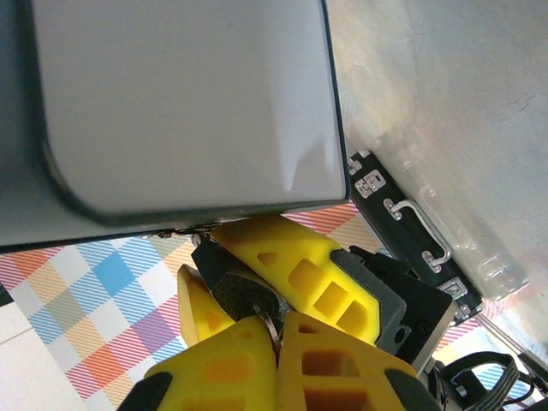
how far apart the key near (x=270, y=324) and the spot at (x=408, y=72)
[centimetres] -> 20.9 centimetres
What's the extra depth of the spot at (x=521, y=358) beyond the key near (x=270, y=324) (centimetres)? -> 42.9 centimetres
How far is the spot at (x=377, y=285) from the spot at (x=319, y=300) (centimetres)? -> 2.4 centimetres
closest to cam between the spot at (x=371, y=234) and the spot at (x=421, y=135)? -> the spot at (x=421, y=135)
Tell me the distance between the spot at (x=449, y=72) and the spot at (x=421, y=135). [centimetres] -> 10.6 centimetres
is the spot at (x=377, y=285) behind the spot at (x=408, y=72) depth-wise
(yes/no) -> no
Compared with the spot at (x=449, y=72), is the spot at (x=319, y=300) farther from the camera? (yes/no) -> no
